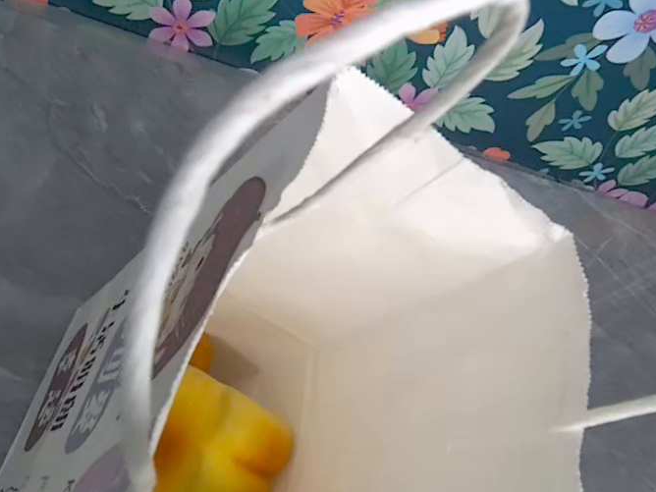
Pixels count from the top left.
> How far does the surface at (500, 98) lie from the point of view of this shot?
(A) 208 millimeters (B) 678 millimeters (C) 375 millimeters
B
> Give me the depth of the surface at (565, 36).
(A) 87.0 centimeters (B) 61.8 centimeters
B
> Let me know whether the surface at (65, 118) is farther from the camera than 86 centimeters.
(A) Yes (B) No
B
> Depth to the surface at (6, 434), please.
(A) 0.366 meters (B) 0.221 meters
A
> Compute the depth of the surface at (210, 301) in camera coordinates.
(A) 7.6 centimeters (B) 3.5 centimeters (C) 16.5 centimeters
C
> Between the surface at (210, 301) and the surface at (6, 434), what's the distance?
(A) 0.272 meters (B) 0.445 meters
A
